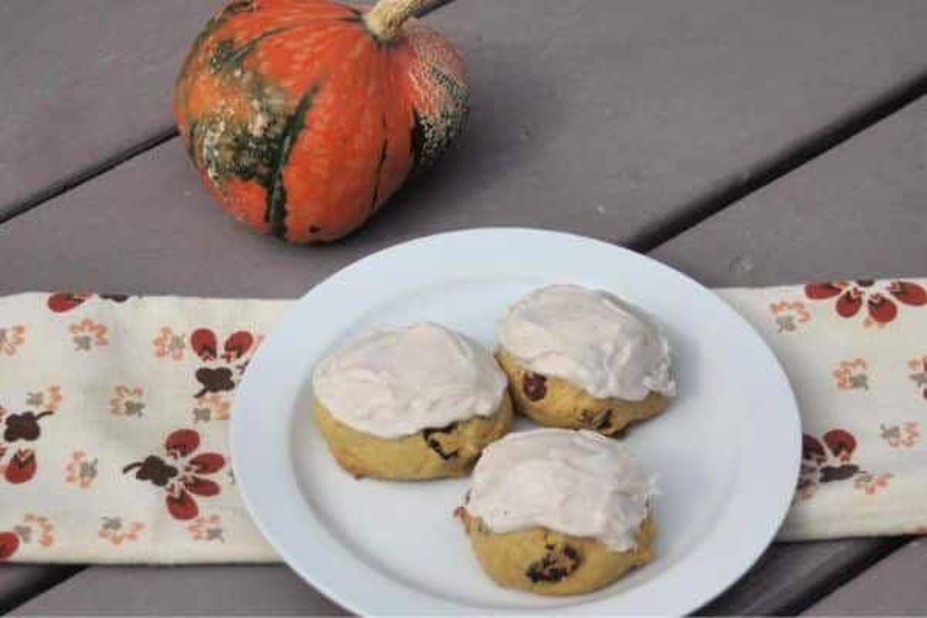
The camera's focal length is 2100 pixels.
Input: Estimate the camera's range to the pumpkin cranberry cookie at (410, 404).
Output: ~75.9 cm.
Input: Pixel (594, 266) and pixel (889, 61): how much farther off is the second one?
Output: ~15.6 cm.
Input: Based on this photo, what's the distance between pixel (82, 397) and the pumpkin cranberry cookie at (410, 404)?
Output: ~13.7 cm.
